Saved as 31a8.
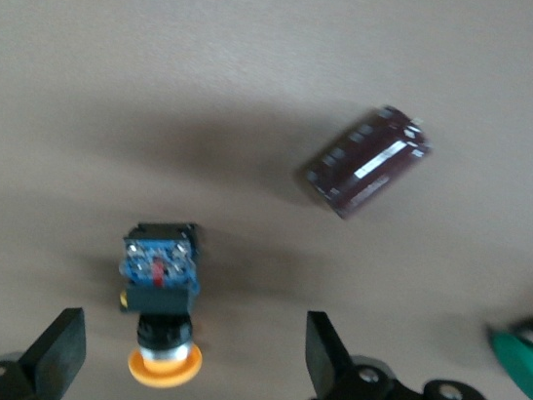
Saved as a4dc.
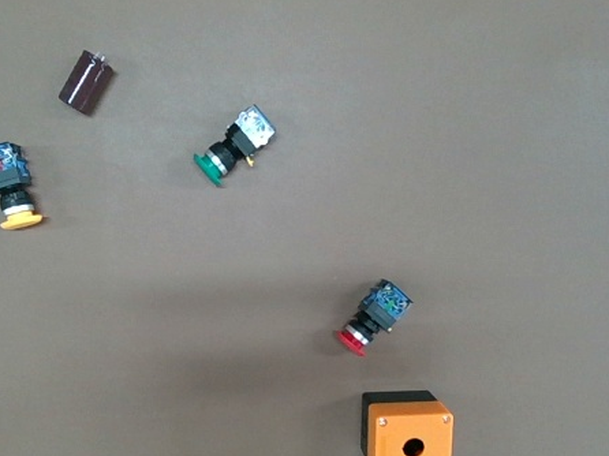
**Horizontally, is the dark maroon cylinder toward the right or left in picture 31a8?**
right

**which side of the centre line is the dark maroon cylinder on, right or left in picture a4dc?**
left

